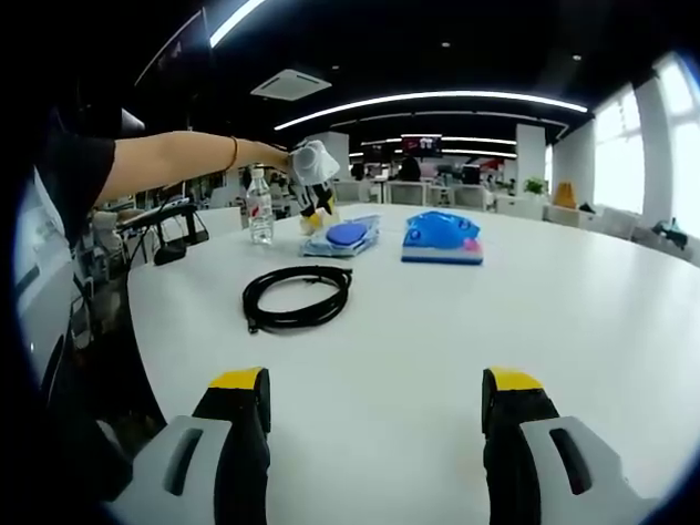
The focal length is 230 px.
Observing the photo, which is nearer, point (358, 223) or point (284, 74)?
point (358, 223)

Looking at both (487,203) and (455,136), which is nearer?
(487,203)

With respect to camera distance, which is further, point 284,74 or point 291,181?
point 284,74

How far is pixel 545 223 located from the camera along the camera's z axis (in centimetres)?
73.1

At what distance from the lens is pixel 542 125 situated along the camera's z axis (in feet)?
11.250

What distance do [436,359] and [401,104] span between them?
5732 mm

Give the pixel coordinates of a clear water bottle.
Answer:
(260, 208)

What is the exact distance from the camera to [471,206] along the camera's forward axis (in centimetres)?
288.5

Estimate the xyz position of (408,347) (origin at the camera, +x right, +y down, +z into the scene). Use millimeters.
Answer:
(46, 69, 177)

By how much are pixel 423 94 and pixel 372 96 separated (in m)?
1.017

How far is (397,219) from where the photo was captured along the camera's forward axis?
744 millimetres

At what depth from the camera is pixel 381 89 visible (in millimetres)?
3699

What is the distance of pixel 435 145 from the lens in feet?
12.719

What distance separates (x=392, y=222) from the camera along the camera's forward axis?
71.4 centimetres

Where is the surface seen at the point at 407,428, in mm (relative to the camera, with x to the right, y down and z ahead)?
(31, 94, 107)

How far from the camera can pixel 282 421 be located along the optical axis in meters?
0.115

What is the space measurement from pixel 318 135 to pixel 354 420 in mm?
6407

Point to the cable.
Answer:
(297,297)
